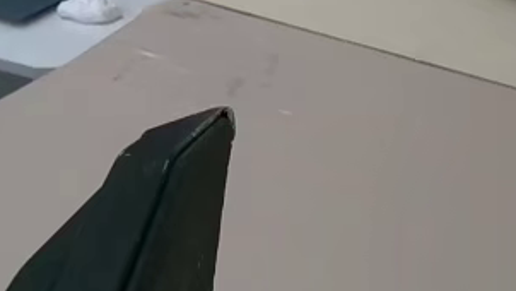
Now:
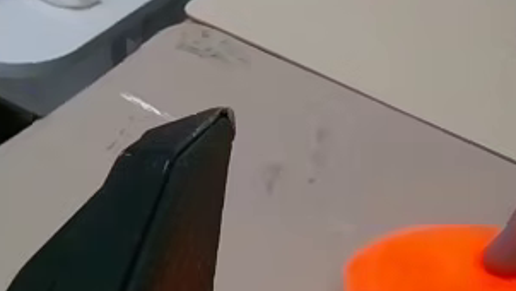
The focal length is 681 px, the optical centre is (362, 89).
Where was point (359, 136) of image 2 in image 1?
[307, 59]
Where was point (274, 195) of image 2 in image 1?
[236, 99]
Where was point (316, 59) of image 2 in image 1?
[278, 14]
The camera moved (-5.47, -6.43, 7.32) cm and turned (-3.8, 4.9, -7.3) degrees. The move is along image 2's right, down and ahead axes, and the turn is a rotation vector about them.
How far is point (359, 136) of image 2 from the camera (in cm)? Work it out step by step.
Match in image 1: (307, 59)
Lens distortion: small
Corrected for the turn = (307, 59) rotated by (3.8, -4.9, 7.3) degrees = (255, 2)
Shift in y = 2 - 136 = -134 px
Pixels from centre = 2 - 89 = -87 px
Depth = (focal length * move down - pixels from centre * move ahead) / shift = (681 * (-6.43) - (-87) * 7.32) / (-134) = (-4378.83 - (-636.84)) / (-134) = -3741.99 / (-134) = 27.9 cm
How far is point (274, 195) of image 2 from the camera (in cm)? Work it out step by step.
Match in image 1: (236, 99)
Lens distortion: small
Corrected for the turn = (236, 99) rotated by (3.8, -4.9, 7.3) degrees = (177, 33)
Shift in y = 33 - 195 = -162 px
Pixels from centre = 33 - 89 = -56 px
Depth = (focal length * move down - pixels from centre * move ahead) / shift = (681 * (-6.43) - (-56) * 7.32) / (-162) = (-4378.83 - (-409.92)) / (-162) = -3968.91 / (-162) = 24.5 cm
